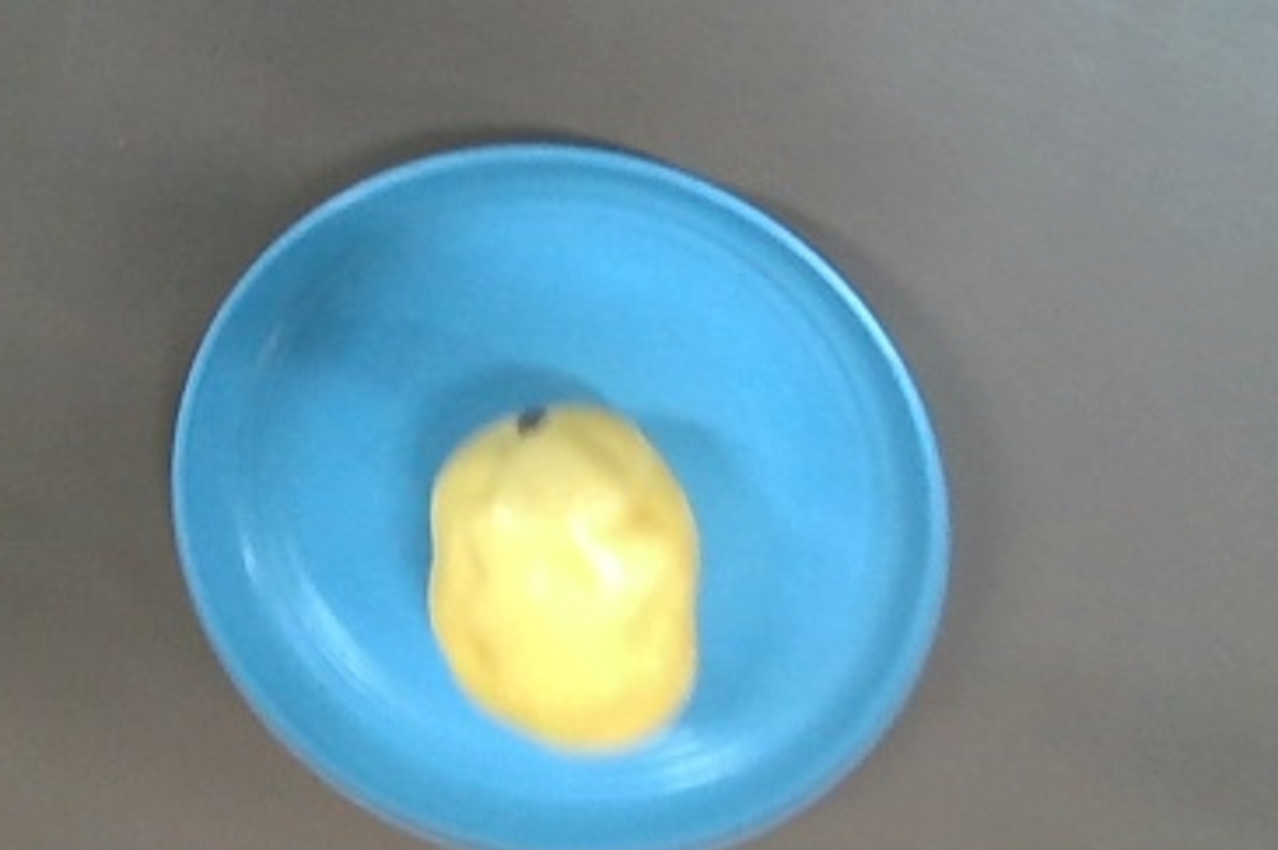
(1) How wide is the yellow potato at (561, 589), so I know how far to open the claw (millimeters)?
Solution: approximately 62 mm
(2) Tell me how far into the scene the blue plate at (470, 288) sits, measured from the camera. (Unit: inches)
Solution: approximately 13.2 in
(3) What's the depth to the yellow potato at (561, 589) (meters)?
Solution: approximately 0.310 m
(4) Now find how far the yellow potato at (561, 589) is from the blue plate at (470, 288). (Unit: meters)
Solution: approximately 0.080 m
